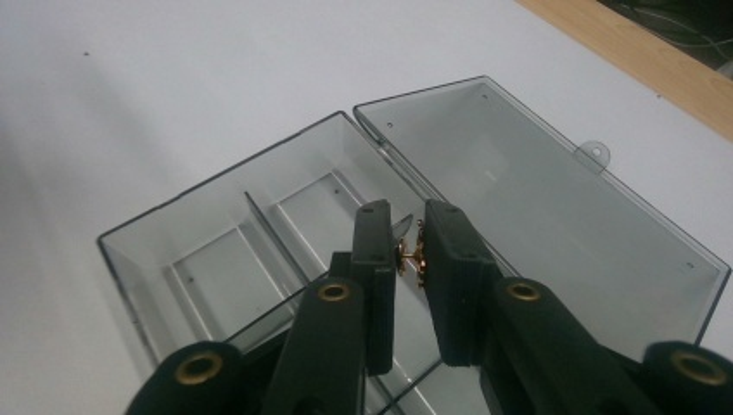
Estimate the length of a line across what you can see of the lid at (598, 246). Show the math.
Physical size ≈ 20.6 cm
Edge pixels: (433, 88), (696, 340)
Size in the image = √((696 - 433)² + (340 - 88)²) = 364 px
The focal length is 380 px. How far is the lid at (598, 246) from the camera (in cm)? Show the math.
Distance from the camera = focal length · physical size / size in the image = 380 · 20.6 / 364 = 21.5 cm
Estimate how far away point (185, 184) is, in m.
0.217
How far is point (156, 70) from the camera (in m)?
0.263
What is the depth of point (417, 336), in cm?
17.8
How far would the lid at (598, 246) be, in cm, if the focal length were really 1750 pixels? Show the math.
Distance from the camera = focal length · physical size / size in the image = 1750 · 20.6 / 364 = 99.0 cm
